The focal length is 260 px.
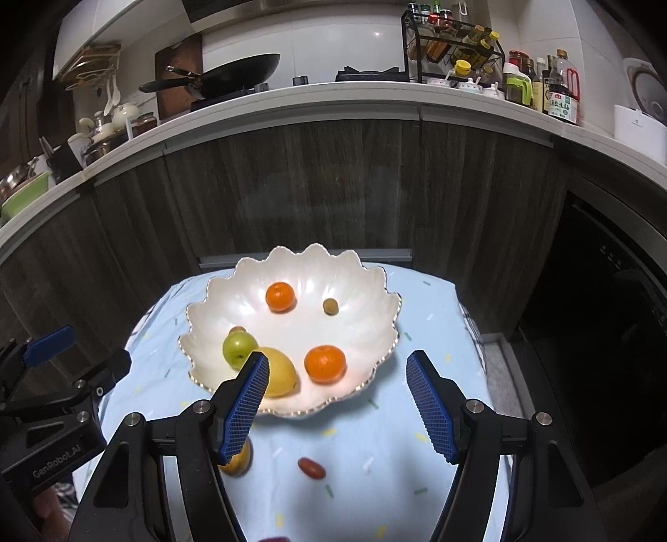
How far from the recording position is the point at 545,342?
539mm

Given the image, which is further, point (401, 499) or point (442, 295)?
point (442, 295)

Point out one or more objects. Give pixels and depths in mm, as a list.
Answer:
- small red fruit [312,467]: 203 mm

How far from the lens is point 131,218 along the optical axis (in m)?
0.56

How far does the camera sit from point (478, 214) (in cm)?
52.0

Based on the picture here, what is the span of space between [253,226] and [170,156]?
0.928 feet

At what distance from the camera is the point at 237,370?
11.65 inches

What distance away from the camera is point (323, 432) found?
0.24 meters

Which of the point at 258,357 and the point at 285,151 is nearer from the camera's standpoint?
the point at 258,357

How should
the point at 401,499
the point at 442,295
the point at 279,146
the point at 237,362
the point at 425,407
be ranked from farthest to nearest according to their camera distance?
the point at 279,146, the point at 442,295, the point at 237,362, the point at 401,499, the point at 425,407

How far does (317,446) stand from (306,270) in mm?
262

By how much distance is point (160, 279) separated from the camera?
2.294ft

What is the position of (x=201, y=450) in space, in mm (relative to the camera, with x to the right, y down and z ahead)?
(-38, 45, 54)

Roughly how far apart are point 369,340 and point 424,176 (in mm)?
368

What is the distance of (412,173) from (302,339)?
15.39 inches

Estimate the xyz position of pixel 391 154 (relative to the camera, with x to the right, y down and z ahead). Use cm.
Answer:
(10.9, -26.7, 46.0)

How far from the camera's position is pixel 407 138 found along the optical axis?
43.6 centimetres

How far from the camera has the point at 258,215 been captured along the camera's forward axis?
56.2 centimetres
